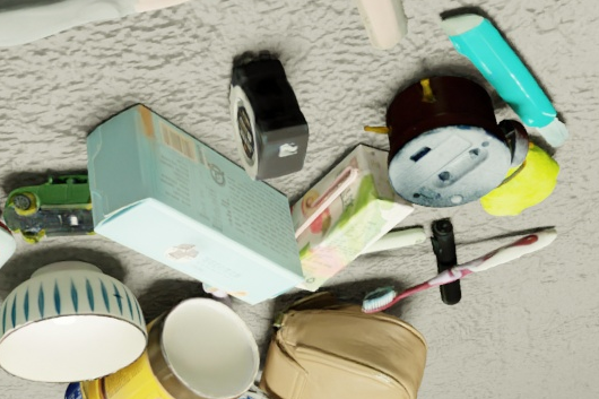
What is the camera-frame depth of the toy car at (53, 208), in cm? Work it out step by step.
Opposite edges: (2, 209), (91, 209)
Real span across the view: about 6.1 cm
Span in the image = 91 - 2 = 89 px
Focal length: about 1040 px
Depth = focal length * real span / span in the image = 1040 * 6.1 / 89 = 71.3 cm
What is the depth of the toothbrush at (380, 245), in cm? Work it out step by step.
Opposite edges: (206, 291), (430, 231)
Real span across the view: about 18.9 cm
Span in the image = sqrt((430 - 206)^2 + (291 - 231)^2) = 232 px
Depth = focal length * real span / span in the image = 1040 * 18.9 / 232 = 84.7 cm
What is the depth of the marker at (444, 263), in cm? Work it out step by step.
Opposite edges: (440, 218), (451, 305)
Real span across the view: about 7.7 cm
Span in the image = sqrt((451 - 440)^2 + (305 - 218)^2) = 88 px
Depth = focal length * real span / span in the image = 1040 * 7.7 / 88 = 91.0 cm
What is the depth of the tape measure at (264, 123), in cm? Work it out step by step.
Opposite edges: (252, 52), (281, 176)
Real span across the view: about 8.0 cm
Span in the image = sqrt((281 - 252)^2 + (176 - 52)^2) = 127 px
Depth = focal length * real span / span in the image = 1040 * 8.0 / 127 = 65.5 cm
